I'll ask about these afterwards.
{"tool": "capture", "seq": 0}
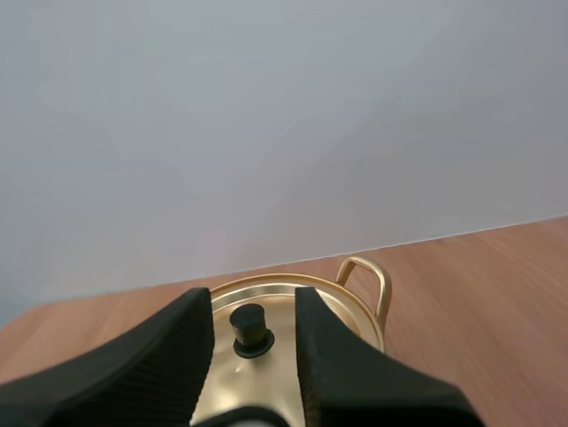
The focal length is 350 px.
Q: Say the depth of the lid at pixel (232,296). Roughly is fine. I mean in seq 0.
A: 28 cm
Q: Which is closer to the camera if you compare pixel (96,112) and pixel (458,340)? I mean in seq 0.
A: pixel (458,340)
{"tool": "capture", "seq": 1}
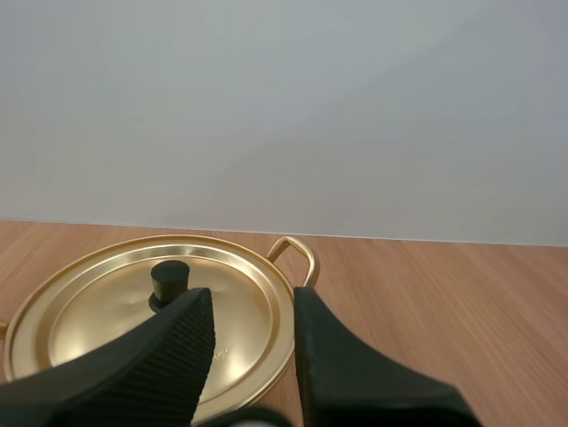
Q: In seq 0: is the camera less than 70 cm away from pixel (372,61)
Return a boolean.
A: true
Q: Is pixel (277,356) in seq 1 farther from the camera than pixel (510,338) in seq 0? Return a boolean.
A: false
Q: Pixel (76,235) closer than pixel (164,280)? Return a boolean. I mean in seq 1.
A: false
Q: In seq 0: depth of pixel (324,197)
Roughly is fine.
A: 42 cm
